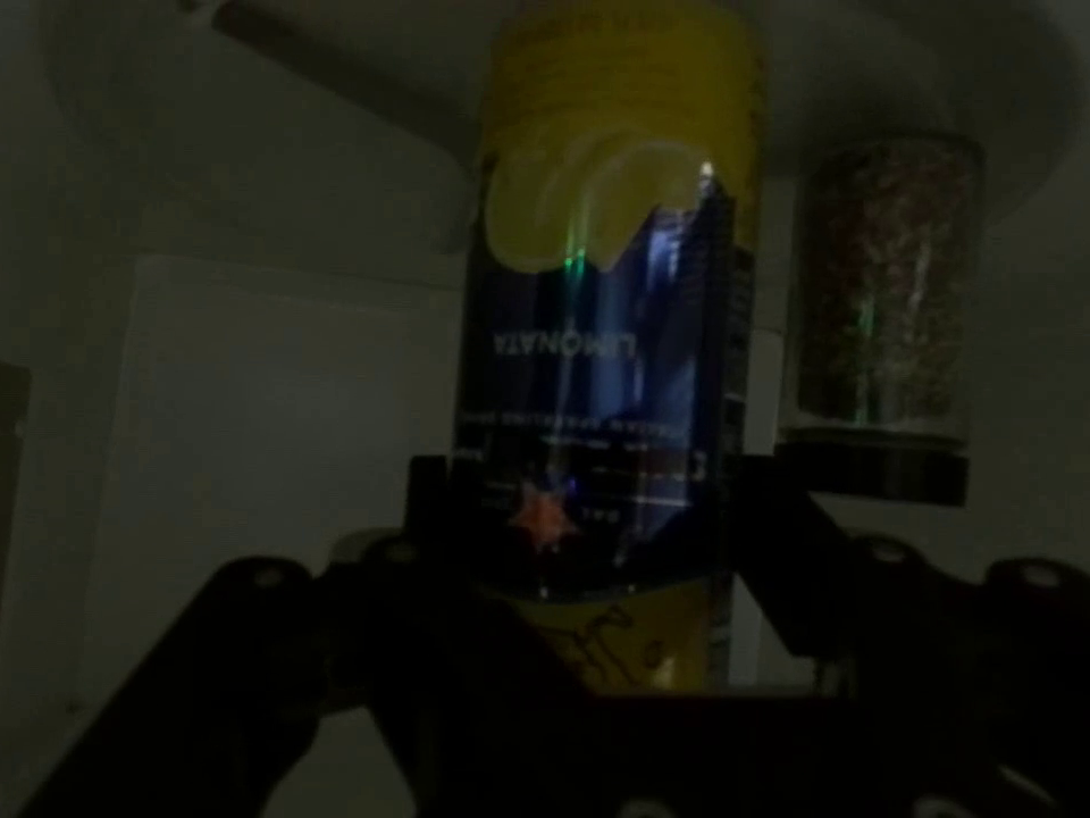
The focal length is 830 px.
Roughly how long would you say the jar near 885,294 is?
Approximately 86 millimetres
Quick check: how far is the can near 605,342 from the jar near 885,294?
Approximately 97 millimetres
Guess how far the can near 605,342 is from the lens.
Approximately 143 millimetres
